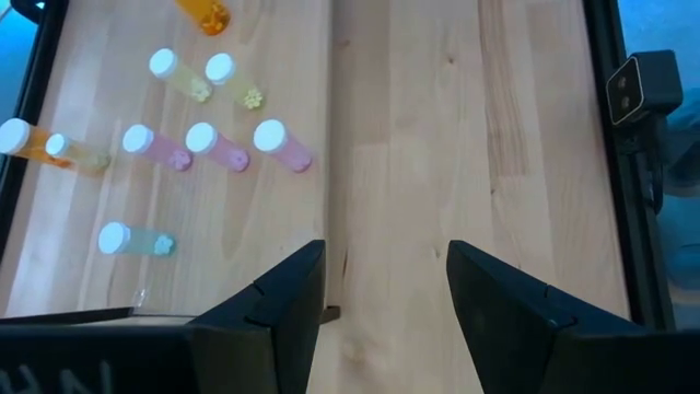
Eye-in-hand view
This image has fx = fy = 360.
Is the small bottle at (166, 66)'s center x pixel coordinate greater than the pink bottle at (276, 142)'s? no
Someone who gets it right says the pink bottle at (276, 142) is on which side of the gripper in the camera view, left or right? left
